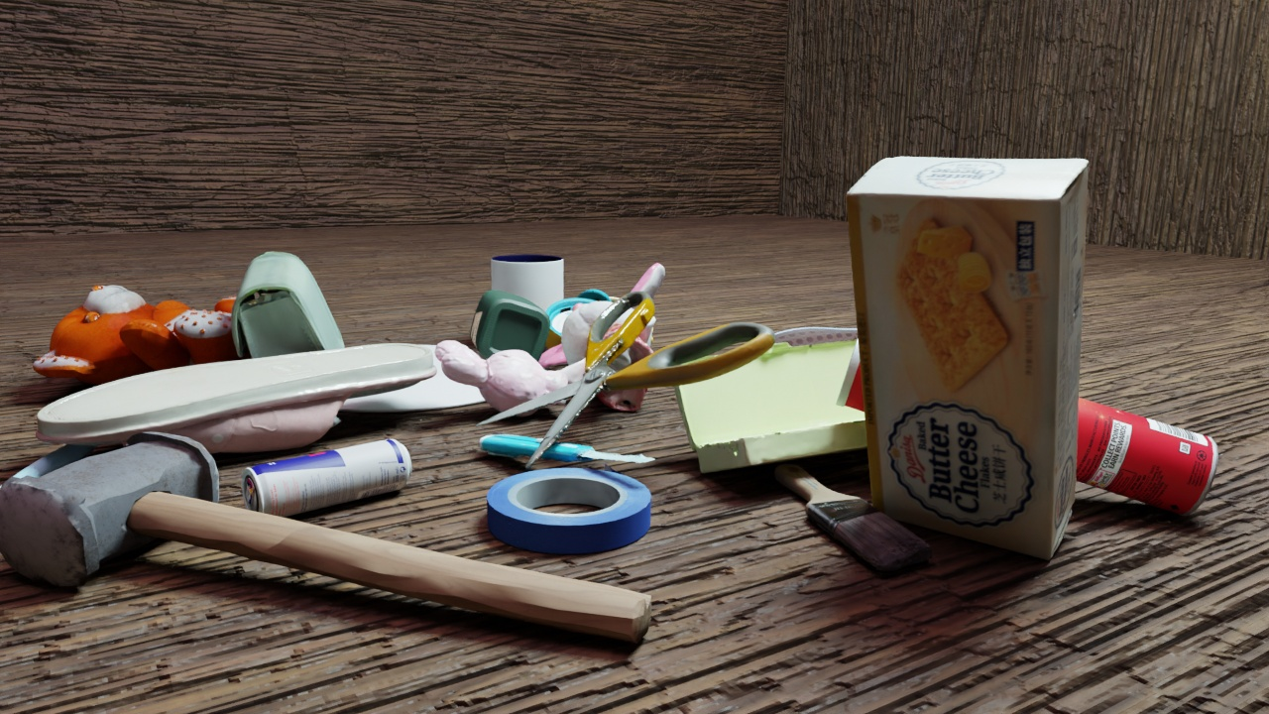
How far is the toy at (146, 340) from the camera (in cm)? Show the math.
Opposite edges: (32, 363), (236, 357)
True size across the line of sight ≈ 18.2 cm
Size in the image = √((236 - 32)² + (363 - 357)²) = 204 px
Focal length ≈ 910 px
Distance = focal length × true size / size in the image = 910 × 18.2 / 204 = 81.2 cm
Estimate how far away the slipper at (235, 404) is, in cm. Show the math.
Opposite edges: (35, 419), (435, 373)
True size across the line of sight ≈ 29.3 cm
Size in the image = √((435 - 35)² + (419 - 373)²) = 403 px
Distance = focal length × true size / size in the image = 910 × 29.3 / 403 = 66.2 cm
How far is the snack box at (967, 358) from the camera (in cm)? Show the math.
Opposite edges: (967, 157), (967, 538)
True size across the line of sight ≈ 20.4 cm
Size in the image = 538 - 157 = 381 px
Distance = focal length × true size / size in the image = 910 × 20.4 / 381 = 48.7 cm
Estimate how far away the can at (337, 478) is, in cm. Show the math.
Opposite edges: (242, 496), (411, 462)
True size across the line of sight ≈ 10.3 cm
Size in the image = √((411 - 242)² + (496 - 462)²) = 172 px
Distance = focal length × true size / size in the image = 910 × 10.3 / 172 = 54.5 cm
